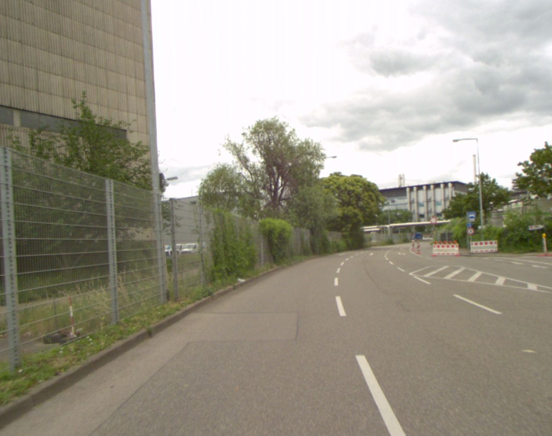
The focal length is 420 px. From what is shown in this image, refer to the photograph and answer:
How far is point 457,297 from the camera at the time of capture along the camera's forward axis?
1094 cm

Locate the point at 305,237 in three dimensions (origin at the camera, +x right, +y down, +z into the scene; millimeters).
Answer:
(2675, 1759, 37210)

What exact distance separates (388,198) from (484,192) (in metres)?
28.3

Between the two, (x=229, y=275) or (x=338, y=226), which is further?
(x=338, y=226)

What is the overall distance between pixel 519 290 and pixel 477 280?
309 cm

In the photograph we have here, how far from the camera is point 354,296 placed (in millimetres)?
11786

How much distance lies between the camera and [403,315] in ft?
28.8

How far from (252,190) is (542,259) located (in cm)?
2617

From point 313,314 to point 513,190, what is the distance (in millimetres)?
41923

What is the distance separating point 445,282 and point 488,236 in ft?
95.5

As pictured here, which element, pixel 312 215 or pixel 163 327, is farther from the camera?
pixel 312 215

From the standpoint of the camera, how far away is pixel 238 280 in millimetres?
15750

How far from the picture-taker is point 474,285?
13.5 m

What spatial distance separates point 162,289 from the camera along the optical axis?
950 cm

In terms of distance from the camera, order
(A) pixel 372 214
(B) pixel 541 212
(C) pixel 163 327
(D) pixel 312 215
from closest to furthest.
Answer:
(C) pixel 163 327 → (B) pixel 541 212 → (D) pixel 312 215 → (A) pixel 372 214

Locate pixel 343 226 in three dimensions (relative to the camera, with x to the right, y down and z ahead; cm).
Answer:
(1032, 129, 6325)

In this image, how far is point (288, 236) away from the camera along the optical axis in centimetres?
2910

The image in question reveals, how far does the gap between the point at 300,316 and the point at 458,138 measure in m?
38.9

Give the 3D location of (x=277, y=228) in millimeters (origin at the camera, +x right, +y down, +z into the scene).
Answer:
(150, 620, 24577)

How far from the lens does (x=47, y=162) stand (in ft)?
81.9

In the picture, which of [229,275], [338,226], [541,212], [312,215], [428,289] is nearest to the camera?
[428,289]

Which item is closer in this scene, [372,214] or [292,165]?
[292,165]

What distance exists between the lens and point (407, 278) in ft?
53.4
